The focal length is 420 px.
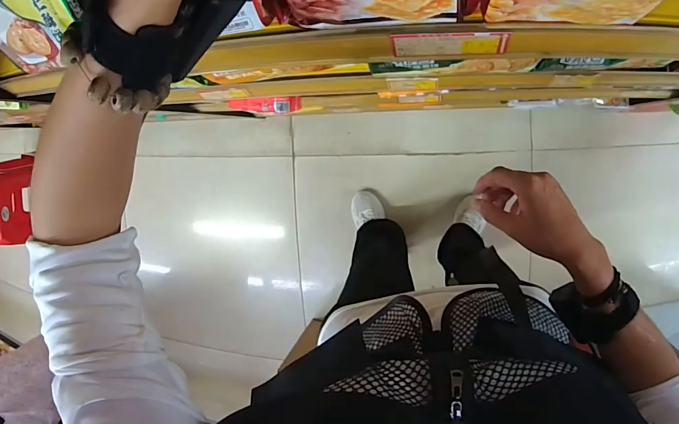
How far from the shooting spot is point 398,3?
255 millimetres

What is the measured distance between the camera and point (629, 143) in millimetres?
1123

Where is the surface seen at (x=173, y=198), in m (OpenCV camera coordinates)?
(-0.666, -0.029, 1.593)

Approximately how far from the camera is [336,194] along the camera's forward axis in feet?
4.538

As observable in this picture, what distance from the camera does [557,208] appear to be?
339 mm

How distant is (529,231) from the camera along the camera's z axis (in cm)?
34.4

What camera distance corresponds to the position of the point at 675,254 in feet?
3.853

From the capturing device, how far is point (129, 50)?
0.554ft

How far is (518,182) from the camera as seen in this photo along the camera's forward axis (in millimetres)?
358

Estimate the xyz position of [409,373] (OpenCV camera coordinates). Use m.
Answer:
(0.048, 0.124, 0.297)

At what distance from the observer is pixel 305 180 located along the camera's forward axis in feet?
4.613
